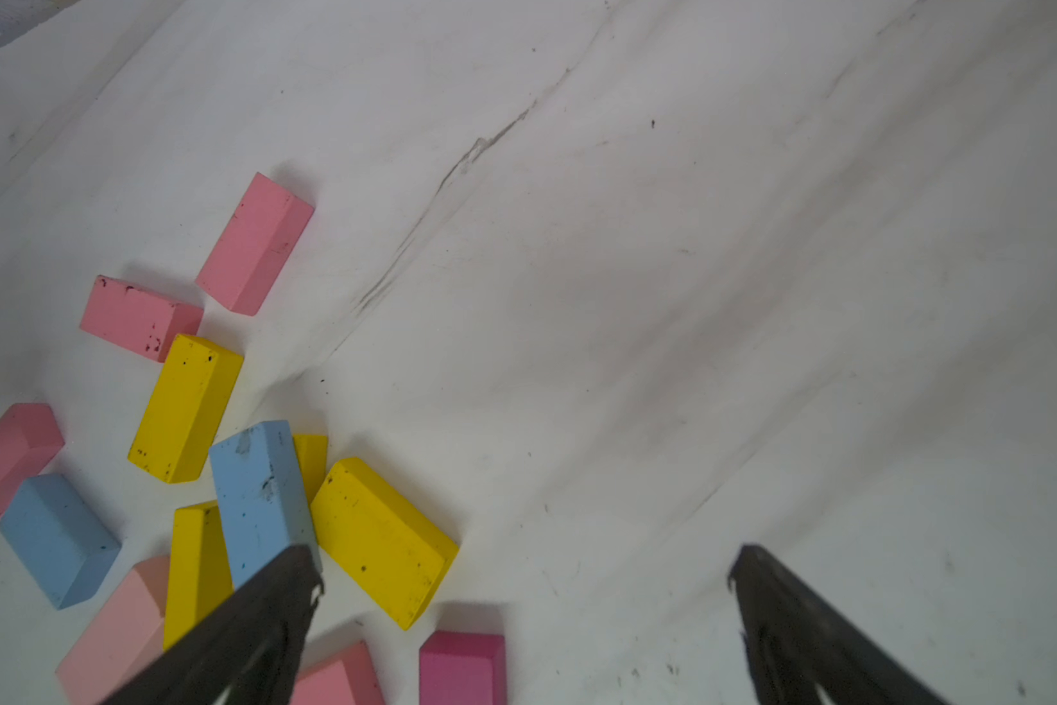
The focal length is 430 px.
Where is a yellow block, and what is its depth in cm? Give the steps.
Pixel: (386, 545)
Endpoints: (319, 488), (434, 591)
Size in pixels = sqrt((434 - 319)**2 + (591 - 488)**2) = 154 px
Real size ~ 6.1 cm
Depth = focal length * real size / size in pixels = 430 * 6.1 / 154 = 17.0 cm
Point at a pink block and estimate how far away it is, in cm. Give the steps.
Pixel: (271, 219)
Endpoints: (221, 304), (286, 190)
Size in pixels = sqrt((286 - 221)**2 + (304 - 190)**2) = 131 px
Real size ~ 6.0 cm
Depth = focal length * real size / size in pixels = 430 * 6.0 / 131 = 19.7 cm
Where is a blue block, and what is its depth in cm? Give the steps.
Pixel: (52, 529)
Endpoints: (17, 491), (97, 587)
Size in pixels = sqrt((97 - 17)**2 + (587 - 491)**2) = 125 px
Real size ~ 6.4 cm
Depth = focal length * real size / size in pixels = 430 * 6.4 / 125 = 22.0 cm
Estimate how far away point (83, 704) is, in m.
0.191
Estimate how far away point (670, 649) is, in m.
0.154
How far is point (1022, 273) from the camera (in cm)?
14.7
